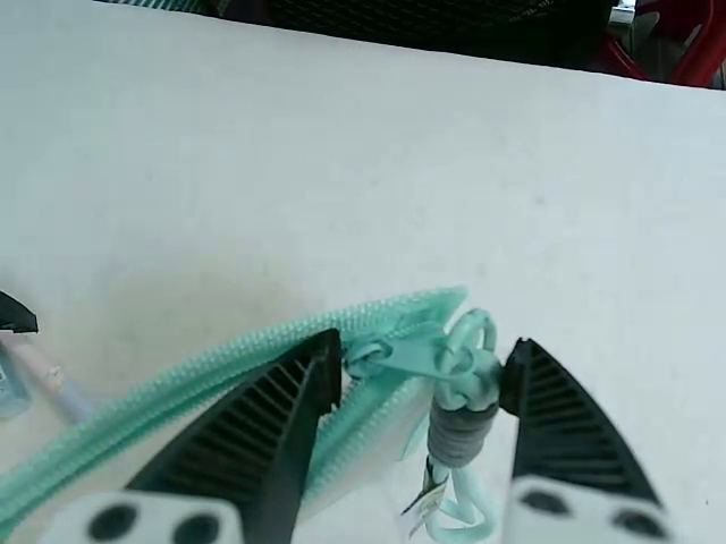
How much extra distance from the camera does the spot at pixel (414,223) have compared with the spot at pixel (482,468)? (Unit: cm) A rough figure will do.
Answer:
5
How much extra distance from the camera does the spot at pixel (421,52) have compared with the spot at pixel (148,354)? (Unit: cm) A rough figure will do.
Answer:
7
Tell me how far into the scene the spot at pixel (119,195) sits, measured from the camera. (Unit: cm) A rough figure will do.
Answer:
34
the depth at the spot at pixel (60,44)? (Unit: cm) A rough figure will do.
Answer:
38
